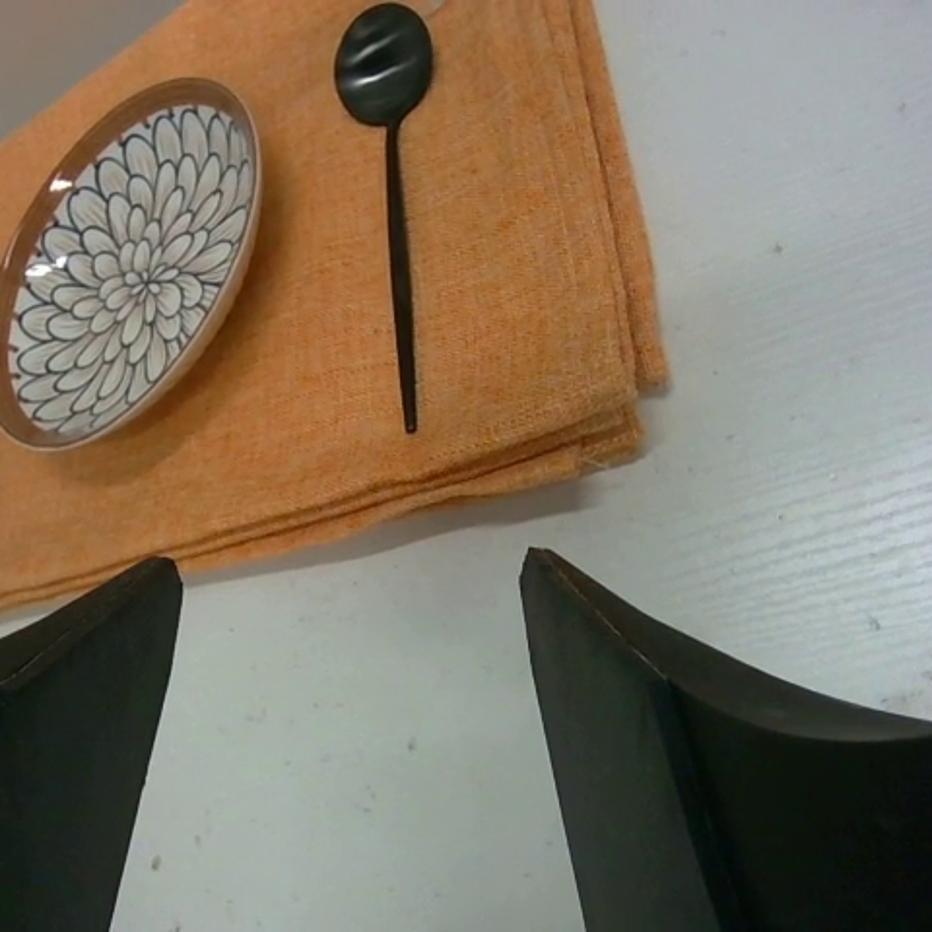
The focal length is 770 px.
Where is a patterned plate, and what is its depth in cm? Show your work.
Position in the image: (125, 266)
Endpoints: (33, 448), (216, 83)
Apparent span = √((216 − 33)² + (448 − 83)²) = 408 px
Physical span ≈ 20.1 cm
Depth = focal length × physical span / apparent span = 770 × 20.1 / 408 = 37.9 cm
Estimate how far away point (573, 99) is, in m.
0.281
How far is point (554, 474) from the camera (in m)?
0.242
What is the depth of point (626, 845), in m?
0.089
